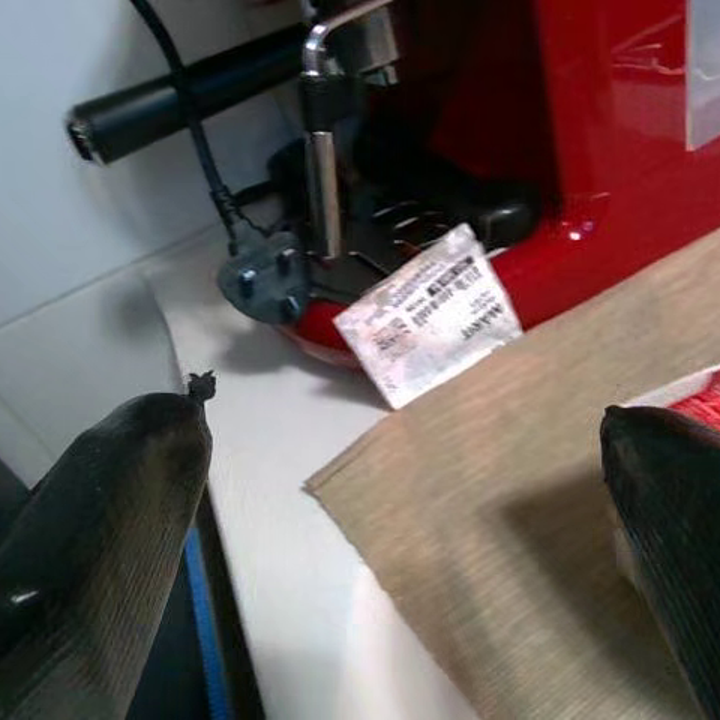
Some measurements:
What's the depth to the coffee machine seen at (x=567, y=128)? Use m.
0.261 m

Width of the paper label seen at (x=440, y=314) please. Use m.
0.071 m

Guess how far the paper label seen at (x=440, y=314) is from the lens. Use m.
0.264 m

